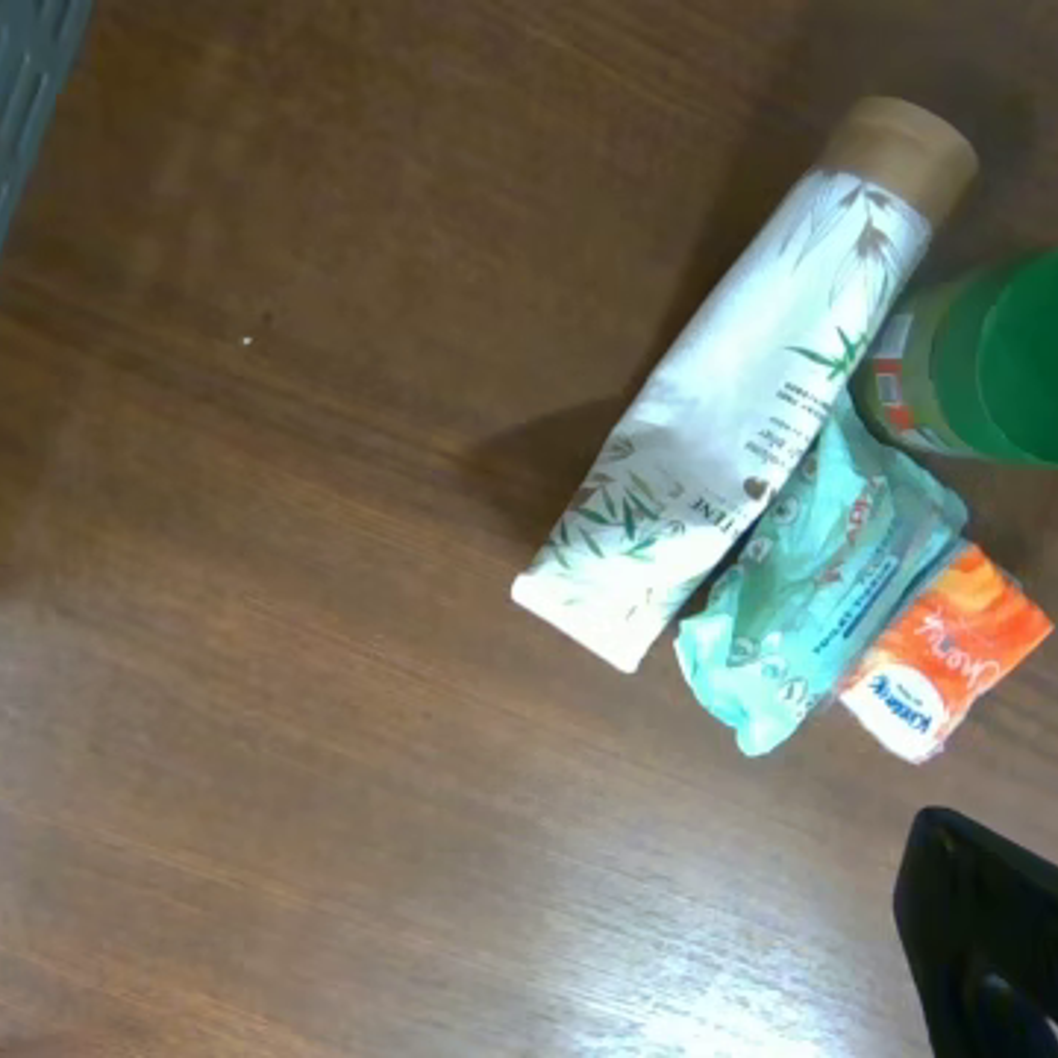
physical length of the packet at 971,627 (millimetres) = 76
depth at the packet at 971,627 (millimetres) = 350
